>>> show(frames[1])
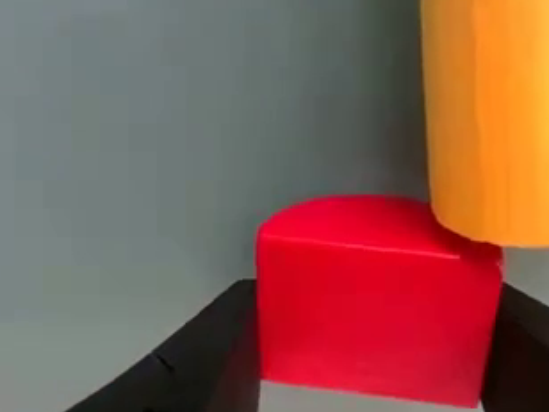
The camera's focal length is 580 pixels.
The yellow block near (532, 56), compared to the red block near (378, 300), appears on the right side in the image.
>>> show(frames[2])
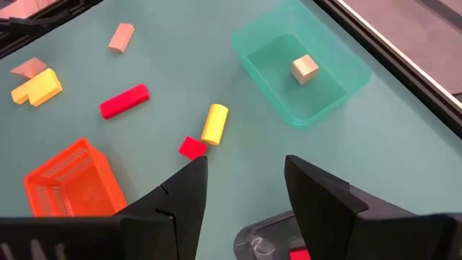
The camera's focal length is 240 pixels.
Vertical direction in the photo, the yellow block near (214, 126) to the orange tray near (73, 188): down.
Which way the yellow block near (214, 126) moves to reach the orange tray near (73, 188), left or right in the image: left.
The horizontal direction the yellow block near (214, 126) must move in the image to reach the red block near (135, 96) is left.
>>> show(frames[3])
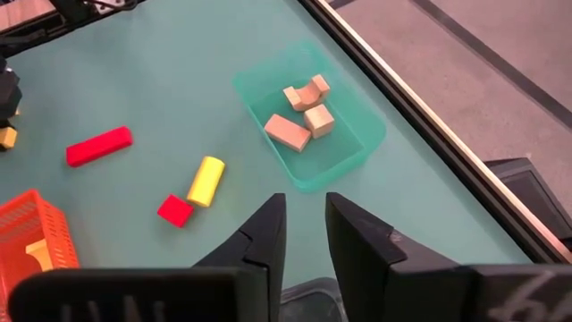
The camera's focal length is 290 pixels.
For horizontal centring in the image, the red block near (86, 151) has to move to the right.
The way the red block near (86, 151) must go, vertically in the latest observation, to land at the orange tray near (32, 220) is down.
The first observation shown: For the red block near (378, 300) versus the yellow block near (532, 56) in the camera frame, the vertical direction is down.
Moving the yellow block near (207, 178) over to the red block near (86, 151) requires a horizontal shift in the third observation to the left.
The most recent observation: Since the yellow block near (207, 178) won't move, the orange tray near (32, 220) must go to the right in the image to meet it.
